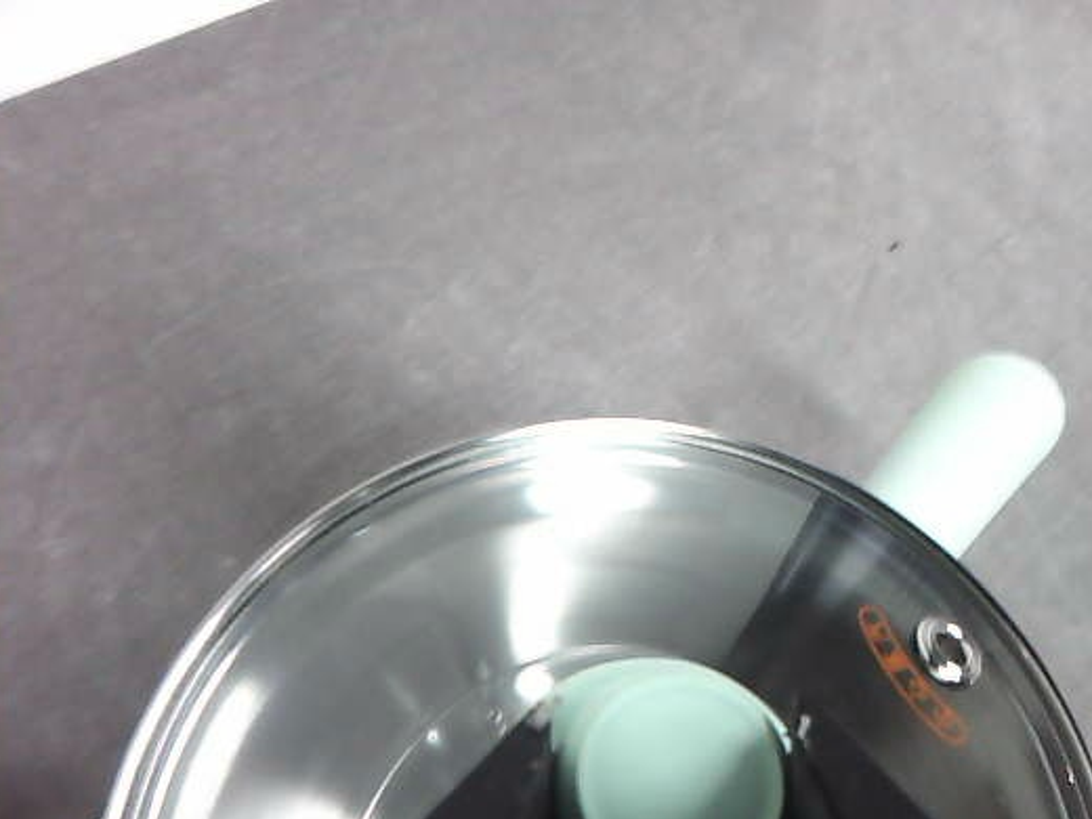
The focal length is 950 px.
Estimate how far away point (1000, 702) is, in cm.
17.0
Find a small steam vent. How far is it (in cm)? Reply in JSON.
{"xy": [950, 652], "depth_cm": 17.4}
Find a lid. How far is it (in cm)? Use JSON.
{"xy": [404, 694], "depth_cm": 17.4}
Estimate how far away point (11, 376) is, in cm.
33.6
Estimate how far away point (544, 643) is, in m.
0.18
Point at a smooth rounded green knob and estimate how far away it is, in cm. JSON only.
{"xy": [673, 782], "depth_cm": 10.5}
